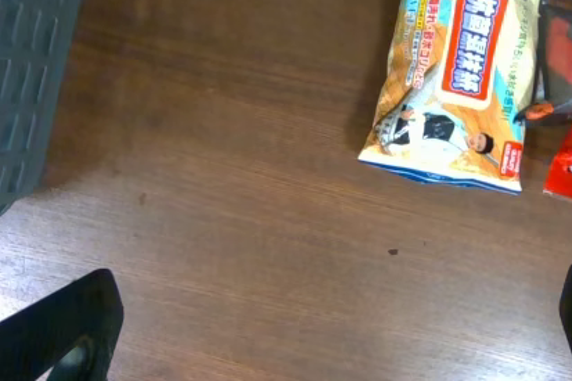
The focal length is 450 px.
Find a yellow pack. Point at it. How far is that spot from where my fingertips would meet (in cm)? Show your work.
Where the fingertips would meet: at (340, 292), depth ≈ 9.5 cm
Yellow pack: at (446, 137), depth ≈ 34.9 cm
Ahead = object depth − fingertip depth = 34.9 − 9.5 = 25.4 cm
Right of the fingertips ≈ 8.0 cm
Down from the fingertips ≈ -3.0 cm
Straight-line distance = √(ahead² + right² + down²) = √(25.4² + 8.0² + (-3.0)²) = 26.8 cm
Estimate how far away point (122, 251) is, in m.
0.377
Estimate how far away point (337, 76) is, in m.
0.381
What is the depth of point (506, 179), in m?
0.361
